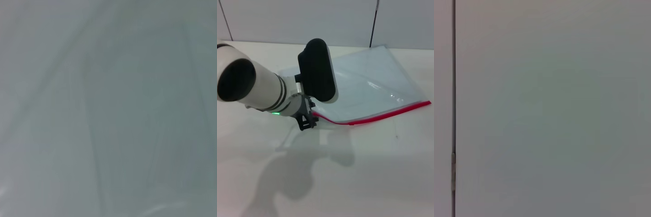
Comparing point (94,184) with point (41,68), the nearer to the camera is point (94,184).
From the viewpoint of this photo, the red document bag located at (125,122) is 27 centimeters away.
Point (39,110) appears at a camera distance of 30 centimeters.
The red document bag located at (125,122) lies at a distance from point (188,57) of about 5 centimeters.
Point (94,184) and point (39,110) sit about 6 centimeters from each other.
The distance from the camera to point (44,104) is 30 centimeters.
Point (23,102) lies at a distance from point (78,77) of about 4 centimeters.
